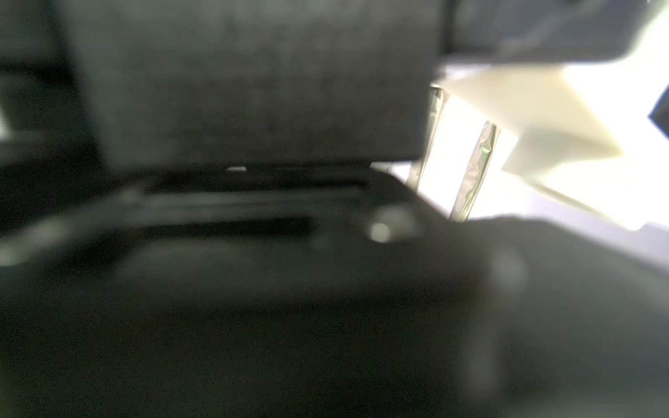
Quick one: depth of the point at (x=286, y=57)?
0.027 m.
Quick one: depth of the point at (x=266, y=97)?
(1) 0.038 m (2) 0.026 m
2
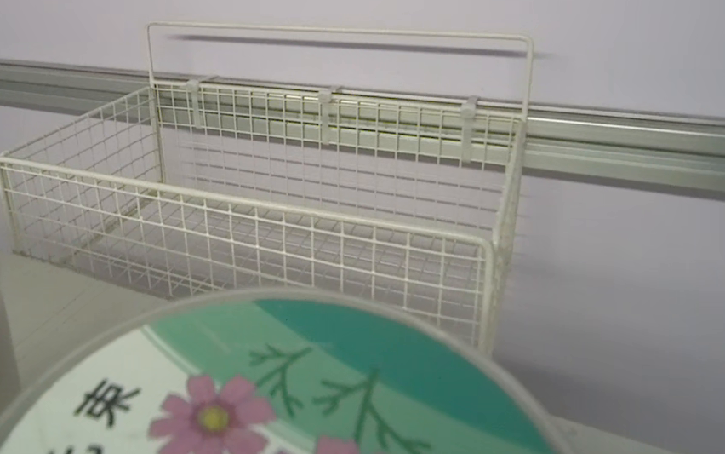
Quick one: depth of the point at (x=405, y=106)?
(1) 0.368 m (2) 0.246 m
1
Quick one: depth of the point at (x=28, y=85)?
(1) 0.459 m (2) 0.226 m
1
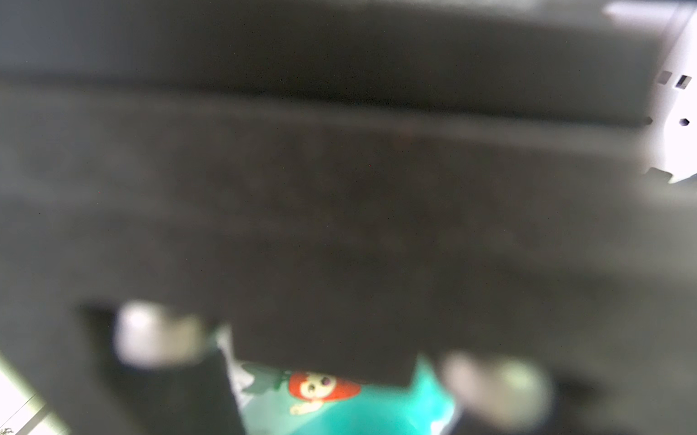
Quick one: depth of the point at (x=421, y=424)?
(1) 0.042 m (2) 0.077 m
2
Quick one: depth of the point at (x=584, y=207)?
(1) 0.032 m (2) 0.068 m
1
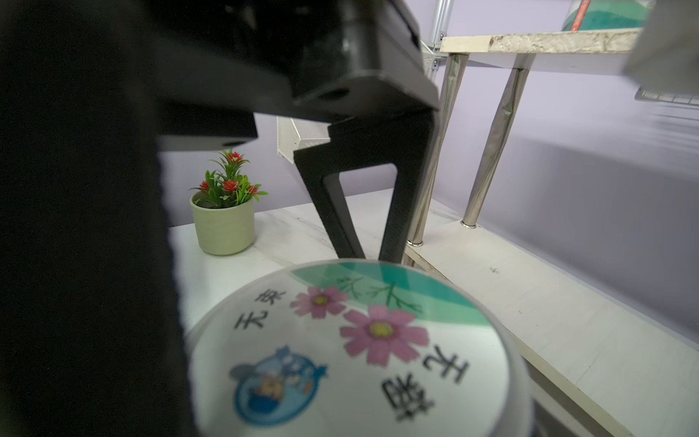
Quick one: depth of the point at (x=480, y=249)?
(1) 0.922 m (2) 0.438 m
2
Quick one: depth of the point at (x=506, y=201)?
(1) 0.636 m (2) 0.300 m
1
